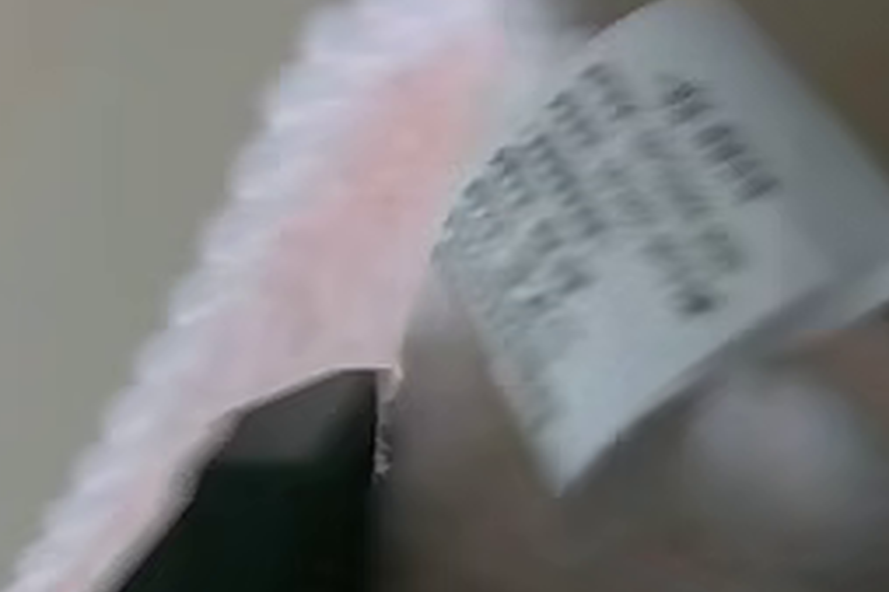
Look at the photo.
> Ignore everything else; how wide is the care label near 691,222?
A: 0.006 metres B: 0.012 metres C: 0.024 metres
C
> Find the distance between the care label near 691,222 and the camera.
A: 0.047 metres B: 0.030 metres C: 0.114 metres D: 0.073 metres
D
